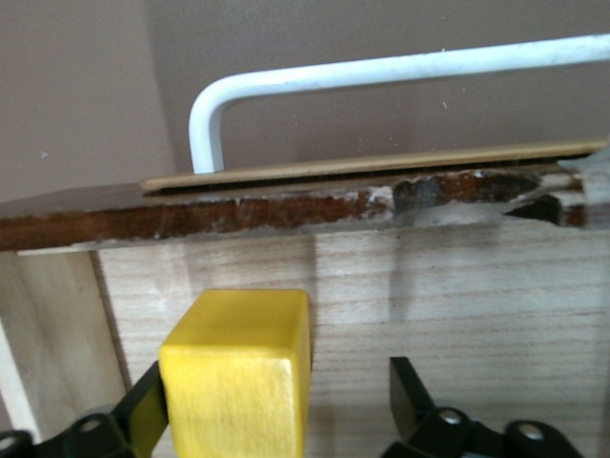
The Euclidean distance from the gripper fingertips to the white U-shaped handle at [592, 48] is 15.6 cm.
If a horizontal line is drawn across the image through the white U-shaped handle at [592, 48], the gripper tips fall below it.
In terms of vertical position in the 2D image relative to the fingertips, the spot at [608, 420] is further down.
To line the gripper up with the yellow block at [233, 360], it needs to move 1.3 cm left.
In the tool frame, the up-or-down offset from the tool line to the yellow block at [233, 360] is 2.3 cm up.
